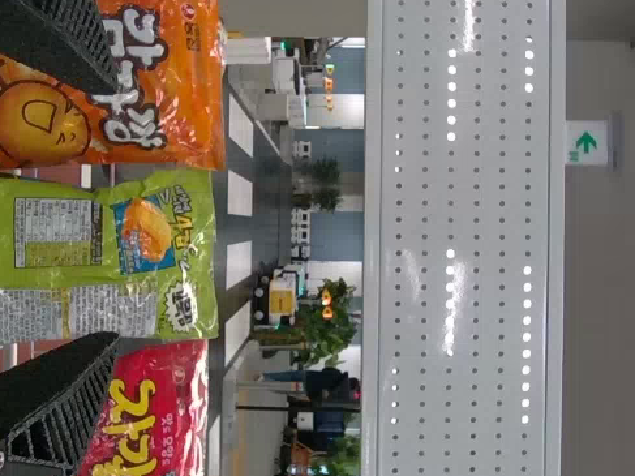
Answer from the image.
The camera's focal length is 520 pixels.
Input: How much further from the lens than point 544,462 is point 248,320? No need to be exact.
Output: 682 cm farther.
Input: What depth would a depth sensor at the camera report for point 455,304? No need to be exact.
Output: It's roughly 49 cm from the lens.
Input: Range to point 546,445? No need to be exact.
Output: 49 cm, roughly.
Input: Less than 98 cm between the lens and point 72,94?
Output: Yes
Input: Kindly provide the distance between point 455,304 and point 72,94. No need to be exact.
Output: They're about 39 cm apart.
